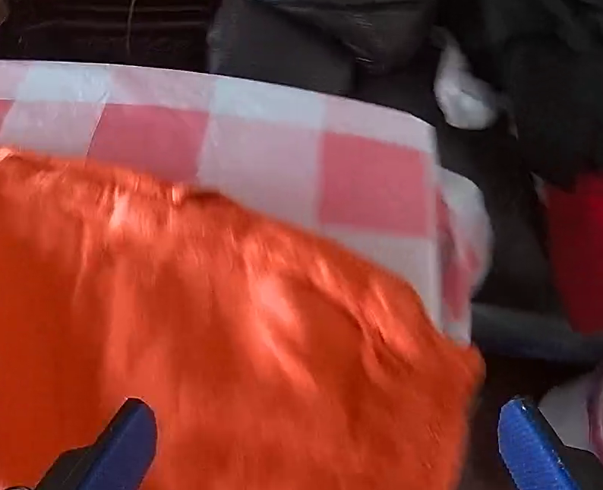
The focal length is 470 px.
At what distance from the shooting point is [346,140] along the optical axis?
0.756ft

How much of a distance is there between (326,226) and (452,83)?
11.08 inches

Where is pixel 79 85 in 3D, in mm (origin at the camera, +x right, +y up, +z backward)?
(-119, 87, -222)

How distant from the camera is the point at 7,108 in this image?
0.210 metres

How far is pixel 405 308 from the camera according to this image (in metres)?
0.177

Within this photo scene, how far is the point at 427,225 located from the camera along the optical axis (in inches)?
8.59

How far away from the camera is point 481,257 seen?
401 millimetres

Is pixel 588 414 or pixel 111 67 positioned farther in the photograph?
pixel 588 414

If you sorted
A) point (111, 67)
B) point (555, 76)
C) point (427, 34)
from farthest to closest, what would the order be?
1. point (427, 34)
2. point (555, 76)
3. point (111, 67)

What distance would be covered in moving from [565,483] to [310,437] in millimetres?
100

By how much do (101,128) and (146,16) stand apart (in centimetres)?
75.9

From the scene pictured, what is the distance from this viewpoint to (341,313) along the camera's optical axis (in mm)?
175

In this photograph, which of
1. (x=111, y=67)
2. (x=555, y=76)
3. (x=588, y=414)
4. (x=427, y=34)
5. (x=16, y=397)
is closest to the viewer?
(x=16, y=397)

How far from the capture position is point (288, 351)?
0.166m

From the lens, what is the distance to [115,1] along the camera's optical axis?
0.787 meters

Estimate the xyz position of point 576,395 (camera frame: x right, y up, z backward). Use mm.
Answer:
(479, -257, -687)

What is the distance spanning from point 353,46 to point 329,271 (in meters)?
0.262

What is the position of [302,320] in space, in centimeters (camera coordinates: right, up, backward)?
(0.0, -2.8, -17.1)

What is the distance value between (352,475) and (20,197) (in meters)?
0.177

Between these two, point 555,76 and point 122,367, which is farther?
point 555,76

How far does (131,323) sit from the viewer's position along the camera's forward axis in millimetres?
163

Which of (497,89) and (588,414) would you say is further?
(588,414)

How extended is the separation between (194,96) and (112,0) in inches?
29.93
